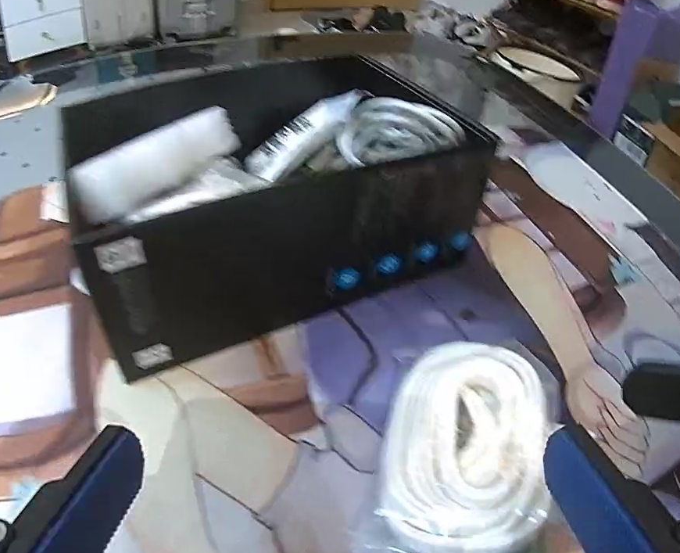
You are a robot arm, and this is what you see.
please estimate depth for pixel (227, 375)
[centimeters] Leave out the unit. 18.7
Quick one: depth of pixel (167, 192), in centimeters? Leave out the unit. 17.9
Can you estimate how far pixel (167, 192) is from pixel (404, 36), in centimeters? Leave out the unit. 53.3
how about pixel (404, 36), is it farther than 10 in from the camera yes
